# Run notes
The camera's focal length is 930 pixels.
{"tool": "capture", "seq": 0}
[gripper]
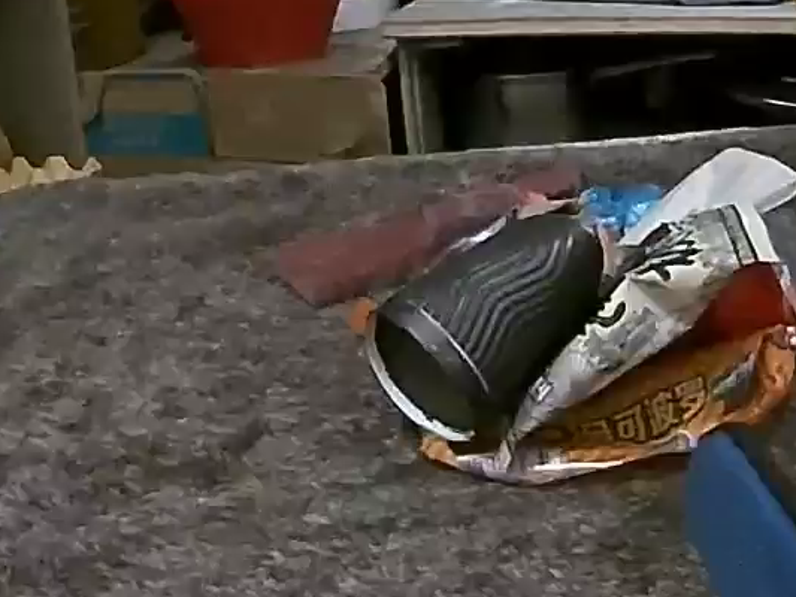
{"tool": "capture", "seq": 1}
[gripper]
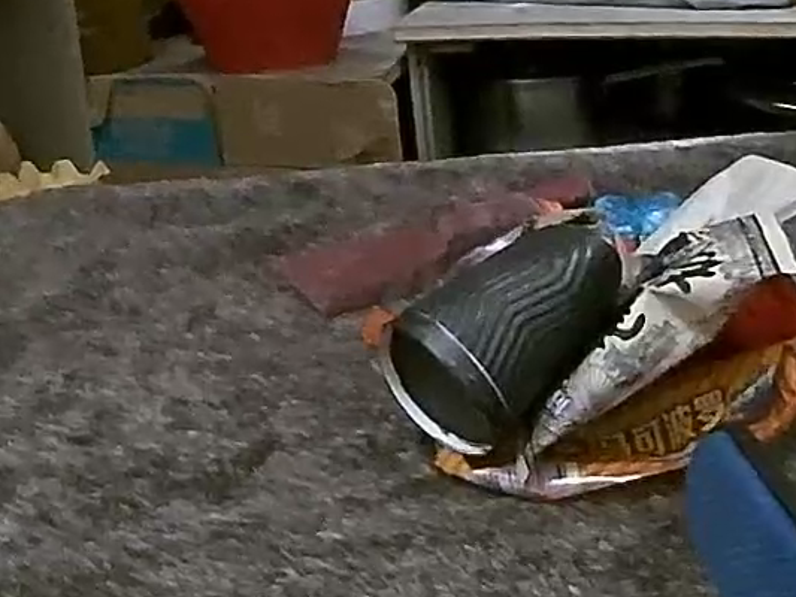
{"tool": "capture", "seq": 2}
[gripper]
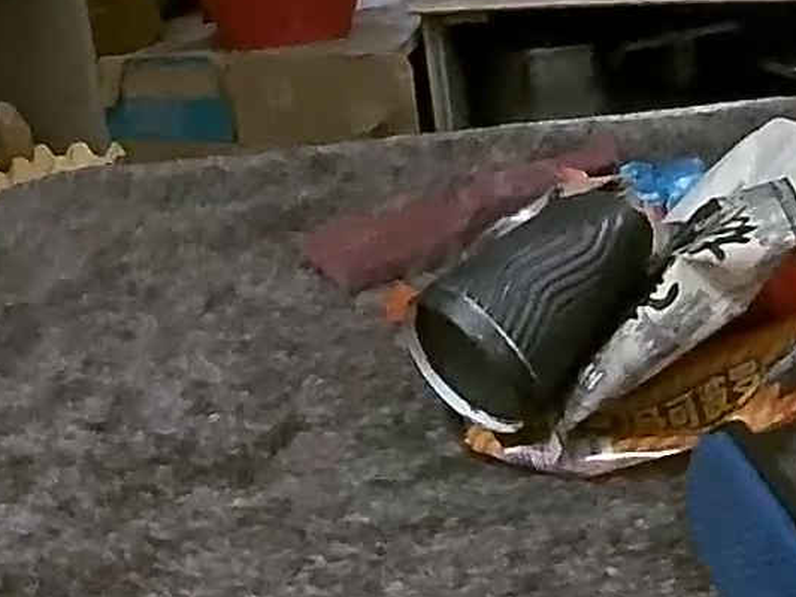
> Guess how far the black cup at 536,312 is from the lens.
28.3 cm.
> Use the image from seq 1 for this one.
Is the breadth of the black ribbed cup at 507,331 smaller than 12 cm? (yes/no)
Yes.
